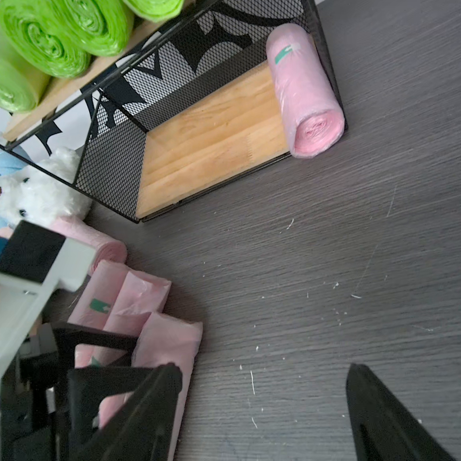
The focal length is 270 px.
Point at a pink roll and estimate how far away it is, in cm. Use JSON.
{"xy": [310, 109], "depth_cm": 22.6}
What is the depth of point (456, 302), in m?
0.178
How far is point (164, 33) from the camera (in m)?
0.177
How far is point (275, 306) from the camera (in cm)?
23.7
